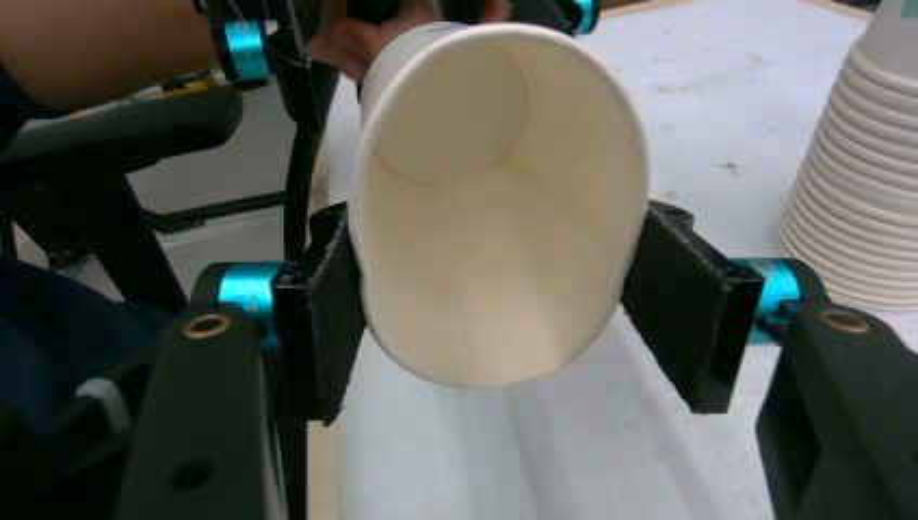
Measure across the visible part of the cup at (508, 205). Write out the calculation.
Actual size: about 5.8 cm
Endpoints: (349, 205), (646, 205)
Apparent size = 646 - 349 = 297 px
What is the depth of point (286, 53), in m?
0.131
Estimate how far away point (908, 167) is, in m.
0.170
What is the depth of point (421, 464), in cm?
18.5
